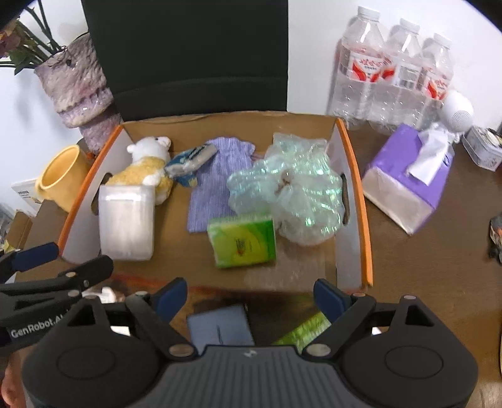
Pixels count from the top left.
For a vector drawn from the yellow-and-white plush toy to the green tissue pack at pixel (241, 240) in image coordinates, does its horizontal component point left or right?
right
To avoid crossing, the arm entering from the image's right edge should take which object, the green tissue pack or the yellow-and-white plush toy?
the green tissue pack
